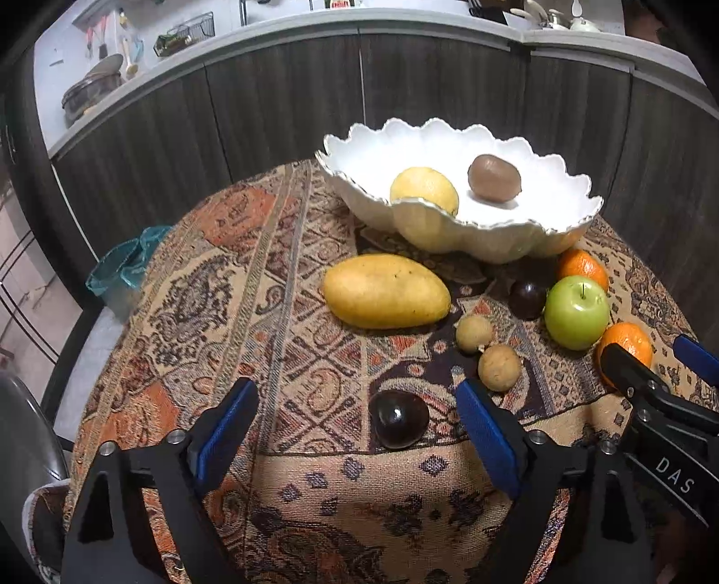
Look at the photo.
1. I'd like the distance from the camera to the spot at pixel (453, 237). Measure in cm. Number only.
16.2
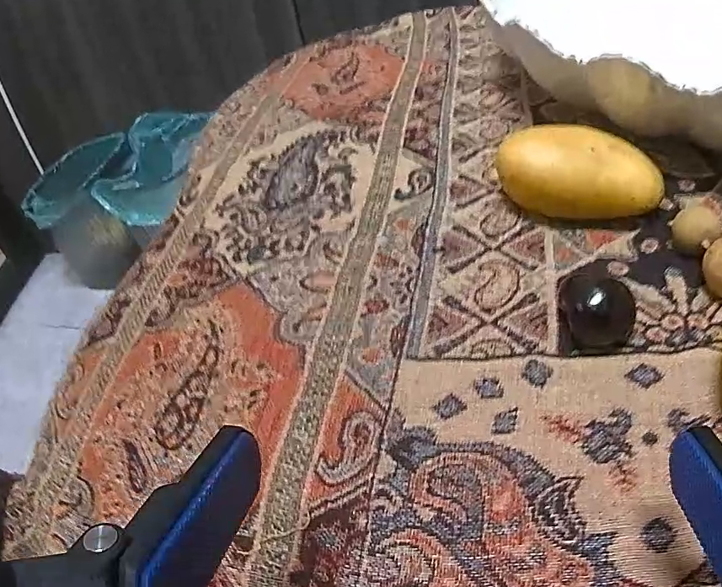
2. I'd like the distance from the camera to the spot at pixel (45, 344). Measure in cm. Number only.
105.9
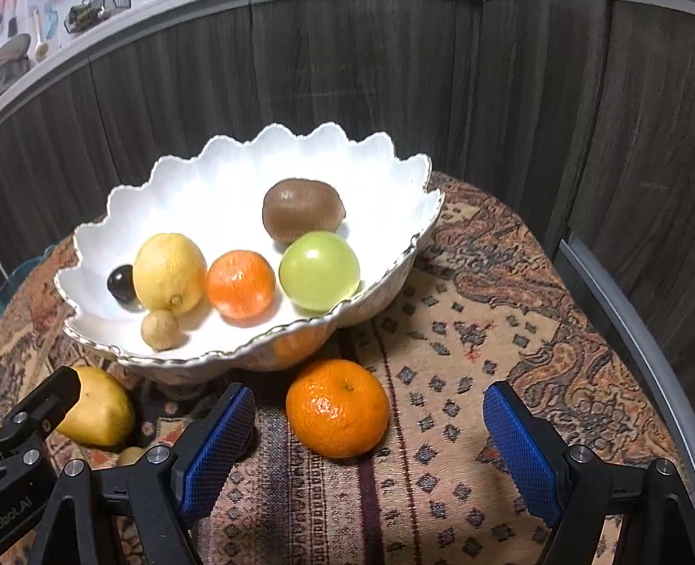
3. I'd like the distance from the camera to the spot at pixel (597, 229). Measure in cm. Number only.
30.4
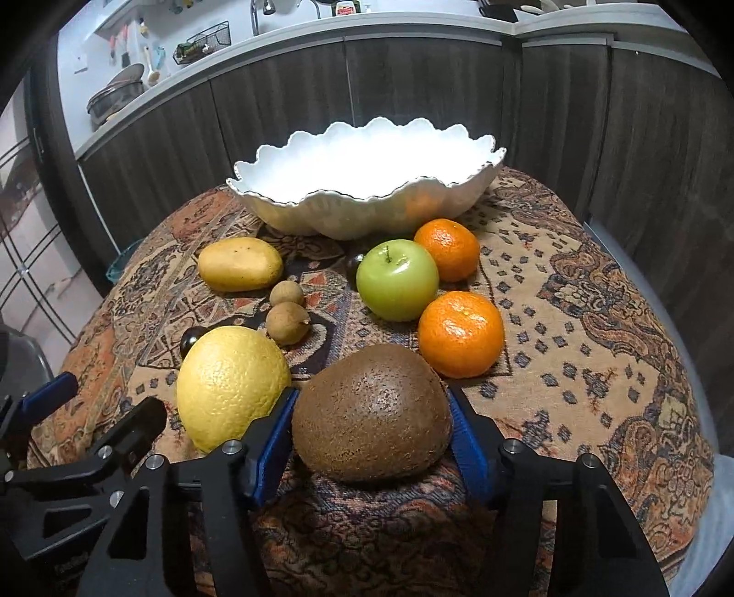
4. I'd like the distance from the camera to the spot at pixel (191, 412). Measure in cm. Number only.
9.4
